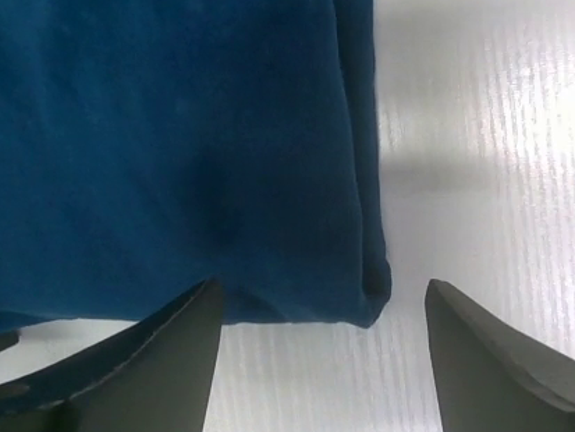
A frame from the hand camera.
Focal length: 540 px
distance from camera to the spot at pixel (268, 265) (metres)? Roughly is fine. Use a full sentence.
The distance between the camera and the spot at pixel (268, 265) comes out to 0.17 m.

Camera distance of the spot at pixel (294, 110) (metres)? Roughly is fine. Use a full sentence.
The depth at the spot at pixel (294, 110) is 0.16 m.

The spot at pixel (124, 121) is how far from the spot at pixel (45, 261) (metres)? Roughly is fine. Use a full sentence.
Measured in 3D, the distance from the spot at pixel (45, 261) to the spot at pixel (124, 121) is 0.06 m.

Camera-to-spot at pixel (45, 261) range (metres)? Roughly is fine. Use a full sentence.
In camera coordinates, the spot at pixel (45, 261) has a depth of 0.20 m.

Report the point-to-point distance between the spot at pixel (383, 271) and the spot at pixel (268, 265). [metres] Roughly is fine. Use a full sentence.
Measured point to point, the spot at pixel (383, 271) and the spot at pixel (268, 265) are 0.04 m apart.

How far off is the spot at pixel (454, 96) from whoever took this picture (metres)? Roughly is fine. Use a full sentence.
The camera sees the spot at pixel (454, 96) at a depth of 0.17 m.

